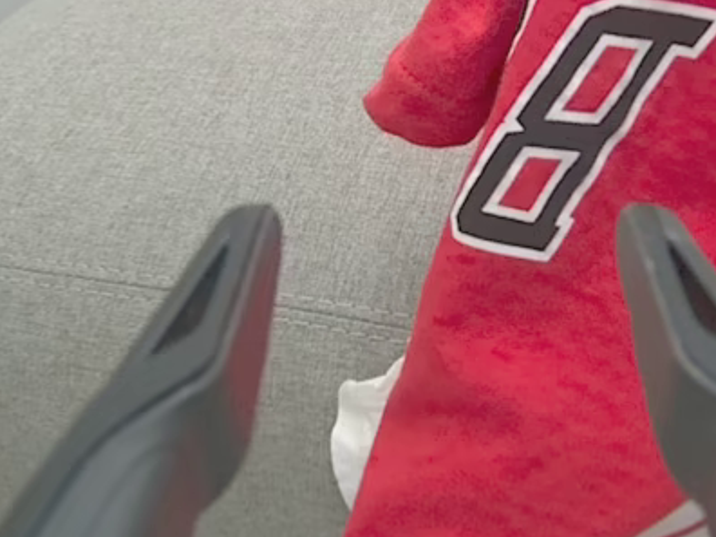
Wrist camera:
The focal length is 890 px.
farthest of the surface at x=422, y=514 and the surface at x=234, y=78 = the surface at x=234, y=78
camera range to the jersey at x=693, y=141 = 6.6 inches
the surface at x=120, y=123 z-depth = 14.3 inches
